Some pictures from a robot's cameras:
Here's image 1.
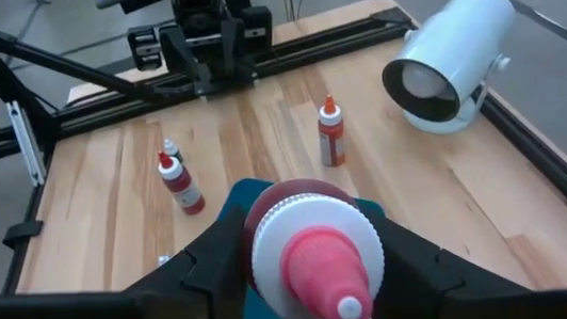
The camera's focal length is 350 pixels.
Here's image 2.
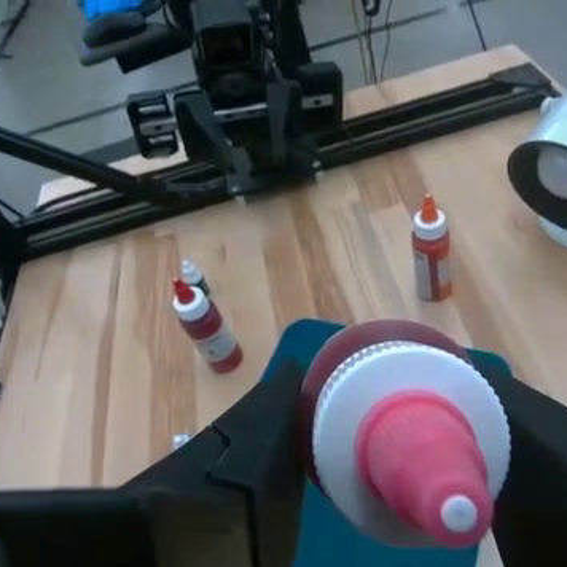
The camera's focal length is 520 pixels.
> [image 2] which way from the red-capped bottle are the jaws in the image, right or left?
Right
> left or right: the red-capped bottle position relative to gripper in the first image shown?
Left
